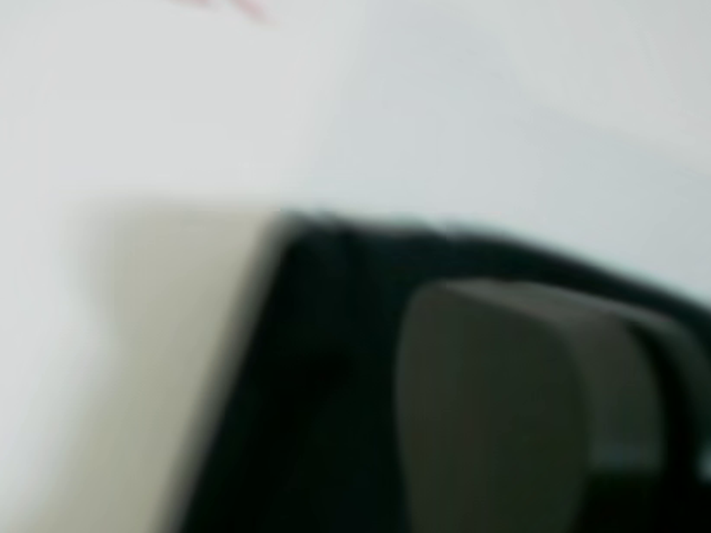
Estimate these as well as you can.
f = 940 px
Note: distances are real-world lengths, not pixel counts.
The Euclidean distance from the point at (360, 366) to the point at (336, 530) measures 1.3 inches.
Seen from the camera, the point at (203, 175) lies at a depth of 7.9 inches.
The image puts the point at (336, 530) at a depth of 7.2 inches.
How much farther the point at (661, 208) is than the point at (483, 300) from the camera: 4.6 inches.
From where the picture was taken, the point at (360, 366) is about 7.5 inches away.
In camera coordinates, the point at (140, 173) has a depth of 7.9 inches.
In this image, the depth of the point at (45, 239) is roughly 7.6 inches.
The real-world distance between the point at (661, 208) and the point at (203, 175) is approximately 3.5 inches.
